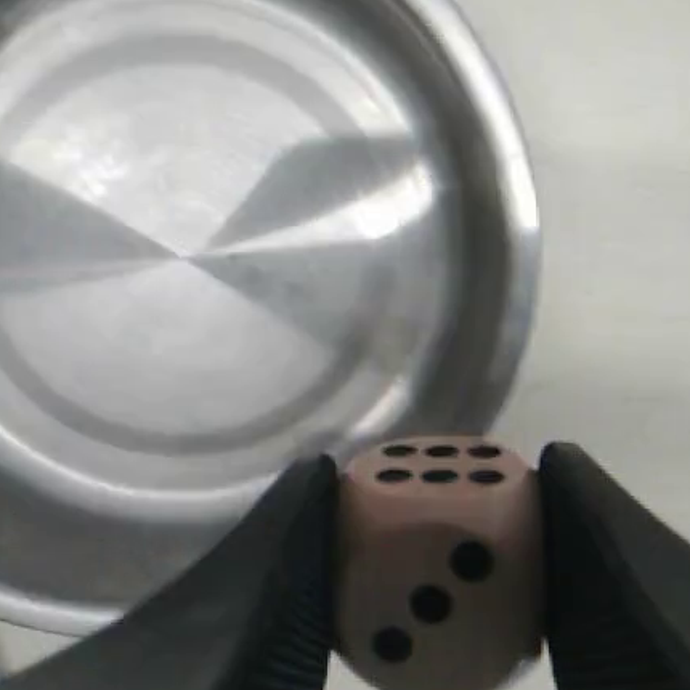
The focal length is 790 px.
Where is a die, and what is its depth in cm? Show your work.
Location: (440, 604)
Edge pixels: (337, 571), (543, 571)
Size in pixels = 543 - 337 = 206 px
Real size ≈ 2.7 cm
Distance from the camera = focal length · real size / size in pixels = 790 · 2.7 / 206 = 10.4 cm
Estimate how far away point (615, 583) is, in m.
0.079
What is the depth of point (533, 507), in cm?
10.7
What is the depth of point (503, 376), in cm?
19.2
